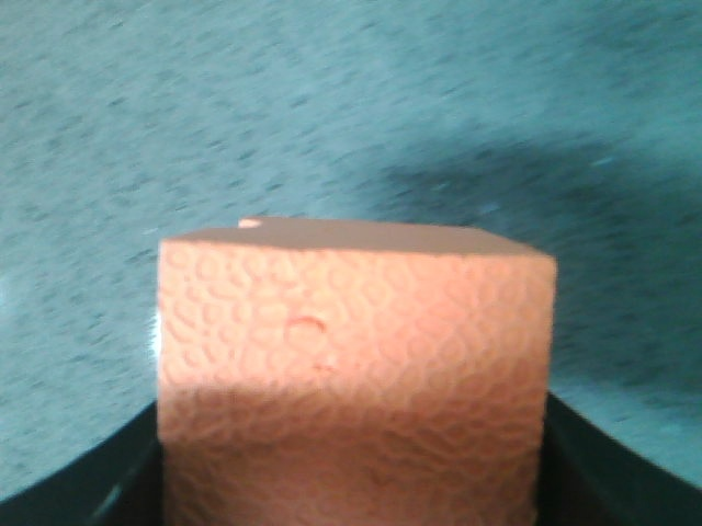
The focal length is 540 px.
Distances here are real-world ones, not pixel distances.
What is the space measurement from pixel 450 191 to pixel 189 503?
147 mm

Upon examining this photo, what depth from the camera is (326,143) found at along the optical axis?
0.657 feet

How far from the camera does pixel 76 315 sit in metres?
0.224

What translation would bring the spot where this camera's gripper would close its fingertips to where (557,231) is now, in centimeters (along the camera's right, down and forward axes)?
(6.9, -3.8, 6.9)

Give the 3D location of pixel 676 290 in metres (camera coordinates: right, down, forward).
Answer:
(0.108, 0.013, 0.179)

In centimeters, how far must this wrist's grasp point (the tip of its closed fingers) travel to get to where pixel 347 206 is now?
9.6

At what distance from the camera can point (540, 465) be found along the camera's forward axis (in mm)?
78

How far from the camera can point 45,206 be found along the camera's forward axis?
225 mm

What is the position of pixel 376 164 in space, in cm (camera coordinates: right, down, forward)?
(1.1, -3.1, 19.7)

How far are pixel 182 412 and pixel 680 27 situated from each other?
0.189 metres

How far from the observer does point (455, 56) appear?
0.190 meters

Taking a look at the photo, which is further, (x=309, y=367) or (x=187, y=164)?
(x=187, y=164)

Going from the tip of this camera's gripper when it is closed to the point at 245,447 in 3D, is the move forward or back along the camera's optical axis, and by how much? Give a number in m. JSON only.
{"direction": "back", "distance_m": 0.037}

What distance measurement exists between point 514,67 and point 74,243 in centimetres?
18.3

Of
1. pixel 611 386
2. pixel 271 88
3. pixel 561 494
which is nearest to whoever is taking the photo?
pixel 561 494

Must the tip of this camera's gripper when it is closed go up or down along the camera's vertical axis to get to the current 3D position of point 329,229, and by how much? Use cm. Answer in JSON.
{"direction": "up", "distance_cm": 3.6}

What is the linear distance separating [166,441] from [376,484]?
31 millimetres

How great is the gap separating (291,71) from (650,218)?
135mm

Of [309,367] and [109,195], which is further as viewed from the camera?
[109,195]

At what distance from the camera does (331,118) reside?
20.0 centimetres

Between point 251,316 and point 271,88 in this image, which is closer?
point 251,316

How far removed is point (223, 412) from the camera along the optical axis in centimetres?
7.8

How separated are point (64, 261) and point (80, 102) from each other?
6.5 cm

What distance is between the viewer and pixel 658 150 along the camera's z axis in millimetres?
178

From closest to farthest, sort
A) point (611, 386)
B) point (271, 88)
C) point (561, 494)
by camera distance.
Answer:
1. point (561, 494)
2. point (611, 386)
3. point (271, 88)

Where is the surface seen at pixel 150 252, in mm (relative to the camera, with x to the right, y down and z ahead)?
(-78, 1, 216)

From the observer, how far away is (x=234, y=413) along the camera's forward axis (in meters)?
0.078
